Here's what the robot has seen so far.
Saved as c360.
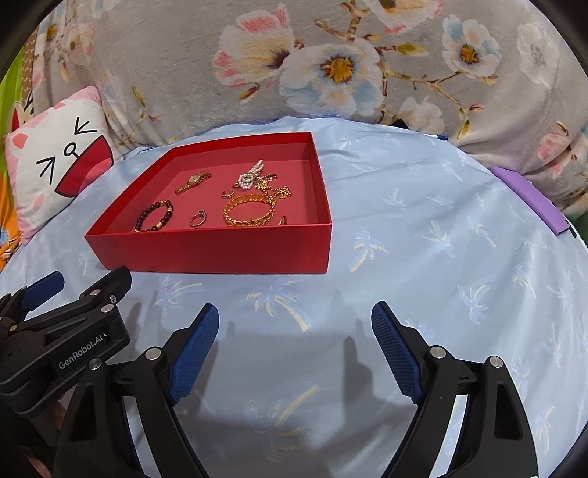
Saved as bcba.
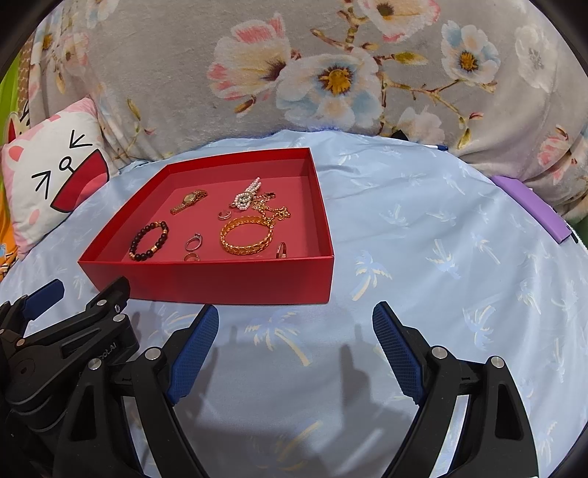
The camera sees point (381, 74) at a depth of 0.334 m.
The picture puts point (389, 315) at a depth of 0.092 m.
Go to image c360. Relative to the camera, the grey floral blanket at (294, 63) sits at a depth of 0.349 m.
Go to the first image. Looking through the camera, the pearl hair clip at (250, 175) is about 0.296 m away.
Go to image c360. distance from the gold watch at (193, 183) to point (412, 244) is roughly 0.296 m
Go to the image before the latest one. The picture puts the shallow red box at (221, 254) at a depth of 0.168 m.
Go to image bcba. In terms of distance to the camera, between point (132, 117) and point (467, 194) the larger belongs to point (132, 117).
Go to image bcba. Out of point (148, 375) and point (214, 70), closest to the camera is point (148, 375).
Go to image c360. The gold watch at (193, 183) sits 0.301 m from the camera.
